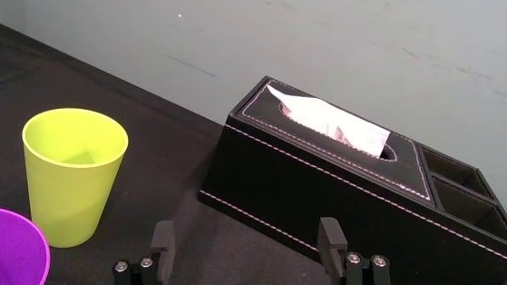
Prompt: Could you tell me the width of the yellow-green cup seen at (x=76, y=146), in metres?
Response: 0.055 metres.

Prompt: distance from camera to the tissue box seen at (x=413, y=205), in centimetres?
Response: 26.4 centimetres.

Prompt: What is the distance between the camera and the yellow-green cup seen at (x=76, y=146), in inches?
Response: 10.3 inches.

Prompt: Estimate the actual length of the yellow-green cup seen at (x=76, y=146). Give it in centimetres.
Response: 9.4 centimetres.

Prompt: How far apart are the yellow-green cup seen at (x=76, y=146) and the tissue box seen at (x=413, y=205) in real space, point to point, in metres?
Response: 0.252 metres.

